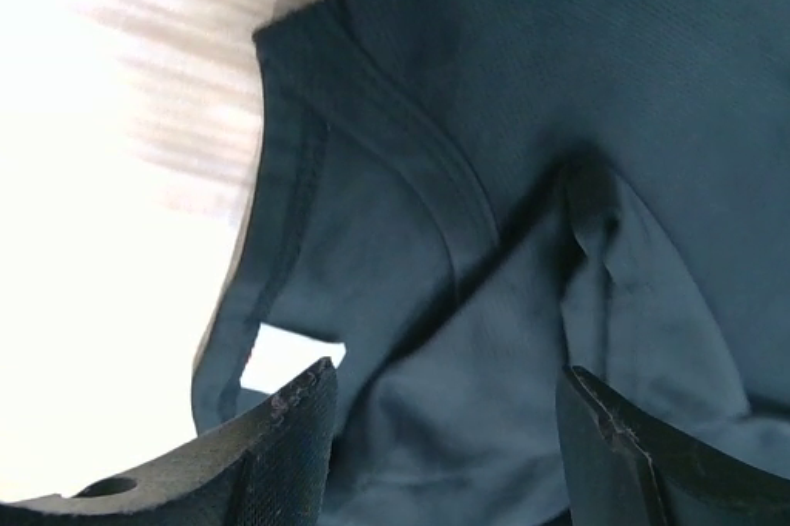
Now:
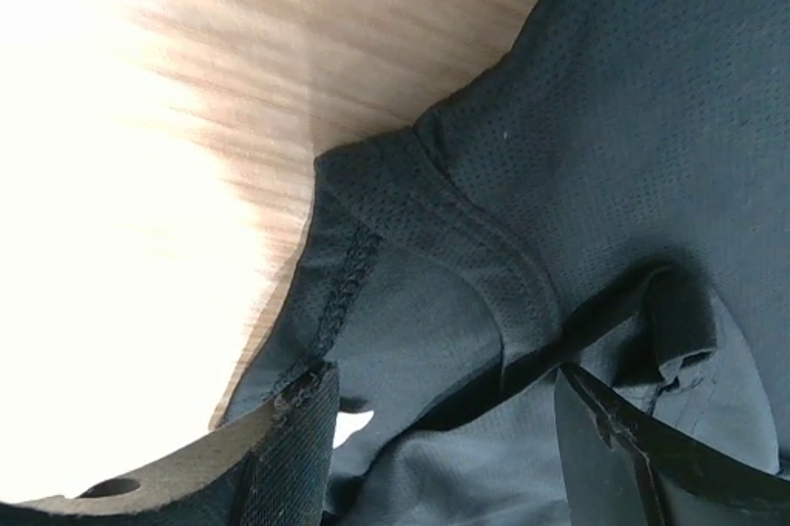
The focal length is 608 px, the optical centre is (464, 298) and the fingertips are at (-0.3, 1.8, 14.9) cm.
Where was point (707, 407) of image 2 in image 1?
[657, 329]
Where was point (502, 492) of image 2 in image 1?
[481, 445]
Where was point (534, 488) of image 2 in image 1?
[514, 441]
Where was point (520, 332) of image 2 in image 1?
[461, 237]
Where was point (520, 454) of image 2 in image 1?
[490, 392]
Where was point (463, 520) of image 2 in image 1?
[445, 471]
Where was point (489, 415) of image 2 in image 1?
[448, 333]
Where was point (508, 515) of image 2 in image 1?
[492, 476]
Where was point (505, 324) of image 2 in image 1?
[446, 228]
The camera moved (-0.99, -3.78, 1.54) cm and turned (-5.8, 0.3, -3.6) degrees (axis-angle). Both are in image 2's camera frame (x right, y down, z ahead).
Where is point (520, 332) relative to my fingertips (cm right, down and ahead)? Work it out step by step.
Same point in image 1: (461, 237)
Lens distortion: small
With the camera's turn undone = (461, 237) rotated by (5.8, -0.3, 3.6) degrees = (464, 174)
Shift in y = 174 - 332 = -158 px
Pixels from centre = 174 - 298 = -124 px
Depth = (focal length * move down - pixels from centre * move ahead) / shift = (608 * (-3.78) - (-124) * 1.54) / (-158) = (-2298.24 - (-190.96)) / (-158) = -2107.28 / (-158) = 13.3 cm
Right of the camera = (x - centre x) * depth / focal length = (520 - 464) * 13.3 / 608 = 1.2 cm
Down from the camera = (y - centre y) * depth / focal length = (332 - 298) * 13.3 / 608 = 0.7 cm
From the fingertips = (right, down, depth) - fingertips = (1.2, 0.7, 13.3) - (-0.3, 1.8, 14.9) = (1.5, -1.1, -1.6) cm
Between the fingers? no
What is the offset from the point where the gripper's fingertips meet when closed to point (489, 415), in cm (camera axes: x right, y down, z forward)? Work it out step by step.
Same point in image 1: (448, 333)
Lens distortion: small
With the camera's turn undone = (448, 333) rotated by (5.8, -0.3, 3.6) degrees = (445, 270)
Shift in y = 270 - 415 = -145 px
Pixels from centre = 270 - 298 = -28 px
Depth = (focal length * move down - pixels from centre * move ahead) / shift = (608 * (-3.78) - (-28) * 1.54) / (-145) = (-2298.24 - (-43.12)) / (-145) = -2255.12 / (-145) = 15.6 cm
Right of the camera = (x - centre x) * depth / focal length = (489 - 464) * 15.6 / 608 = 0.6 cm
Down from the camera = (y - centre y) * depth / focal length = (415 - 298) * 15.6 / 608 = 3.0 cm
From the fingertips = (right, down, depth) - fingertips = (0.6, 3.0, 15.6) - (-0.3, 1.8, 14.9) = (0.9, 1.2, 0.7) cm
Between the fingers? maybe
